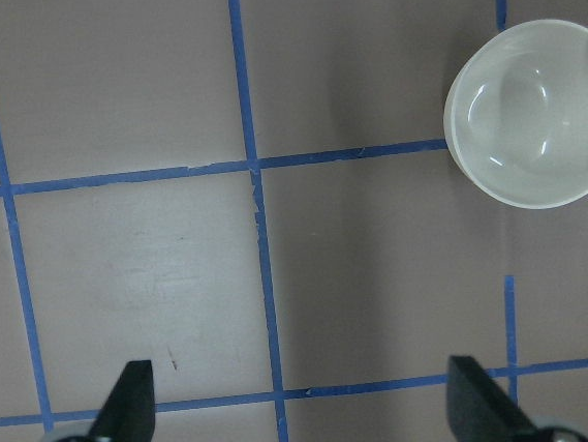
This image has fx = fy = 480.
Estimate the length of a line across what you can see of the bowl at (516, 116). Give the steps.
Real span: about 14.5 cm
Edges: (516, 26), (516, 205)
Apparent span = 205 - 26 = 179 px
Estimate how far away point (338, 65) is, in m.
0.448
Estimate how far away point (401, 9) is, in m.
0.441
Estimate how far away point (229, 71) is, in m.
0.449
